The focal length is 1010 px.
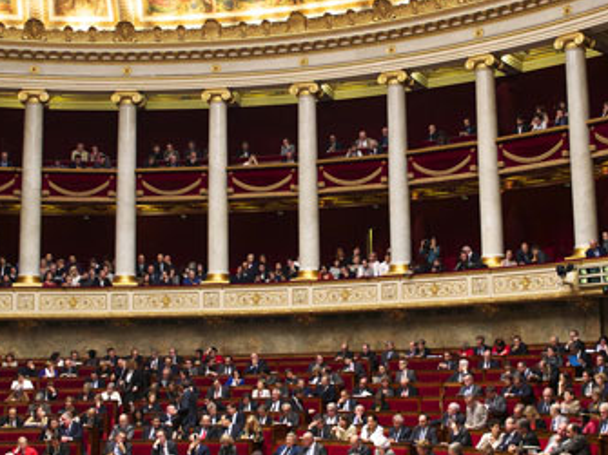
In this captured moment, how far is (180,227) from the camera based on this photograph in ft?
109

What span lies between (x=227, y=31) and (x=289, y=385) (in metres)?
11.6

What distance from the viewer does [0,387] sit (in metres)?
24.3

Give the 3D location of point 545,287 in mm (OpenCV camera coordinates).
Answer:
(5659, 1404, 23231)

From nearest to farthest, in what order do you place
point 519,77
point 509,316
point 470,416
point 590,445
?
point 590,445, point 470,416, point 509,316, point 519,77

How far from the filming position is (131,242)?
29.0 meters

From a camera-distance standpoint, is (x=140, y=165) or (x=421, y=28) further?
(x=140, y=165)

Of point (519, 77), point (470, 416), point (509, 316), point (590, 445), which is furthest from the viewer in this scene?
point (519, 77)

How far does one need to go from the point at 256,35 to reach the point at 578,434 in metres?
19.1

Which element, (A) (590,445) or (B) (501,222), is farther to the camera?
(B) (501,222)

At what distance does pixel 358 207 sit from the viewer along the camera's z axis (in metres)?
31.7

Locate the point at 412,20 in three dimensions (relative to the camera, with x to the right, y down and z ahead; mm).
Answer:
(2953, -5600, 26940)

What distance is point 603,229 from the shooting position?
2746 centimetres

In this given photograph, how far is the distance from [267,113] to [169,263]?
6598mm

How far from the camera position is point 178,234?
3340 centimetres

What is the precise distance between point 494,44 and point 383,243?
7961 mm

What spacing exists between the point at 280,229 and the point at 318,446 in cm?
1603

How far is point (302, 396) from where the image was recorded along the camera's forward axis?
21.8m

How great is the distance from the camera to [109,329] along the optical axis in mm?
28552

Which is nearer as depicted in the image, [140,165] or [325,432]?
[325,432]

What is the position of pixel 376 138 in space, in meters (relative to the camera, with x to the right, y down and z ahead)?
(2.30, -2.81, 31.58)

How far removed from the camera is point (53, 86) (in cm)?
2977

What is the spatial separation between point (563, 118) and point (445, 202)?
616 centimetres
